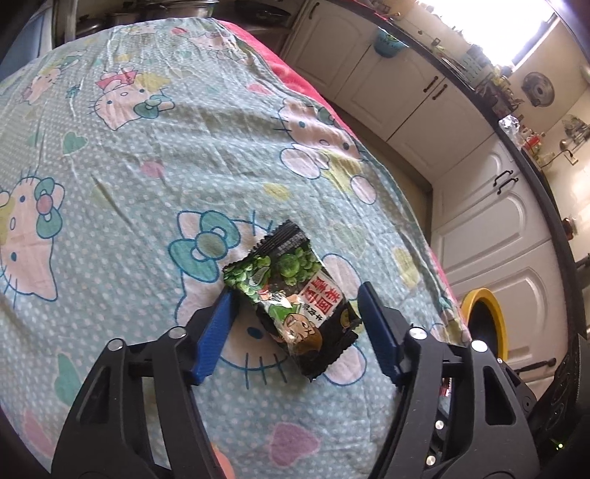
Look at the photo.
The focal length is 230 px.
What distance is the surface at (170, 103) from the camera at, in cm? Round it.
15 cm

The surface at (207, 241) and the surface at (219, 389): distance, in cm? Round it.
8 cm

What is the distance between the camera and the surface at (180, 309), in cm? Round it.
10 cm

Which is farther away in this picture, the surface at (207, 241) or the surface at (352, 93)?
The surface at (352, 93)

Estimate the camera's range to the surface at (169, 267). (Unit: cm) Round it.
11 cm

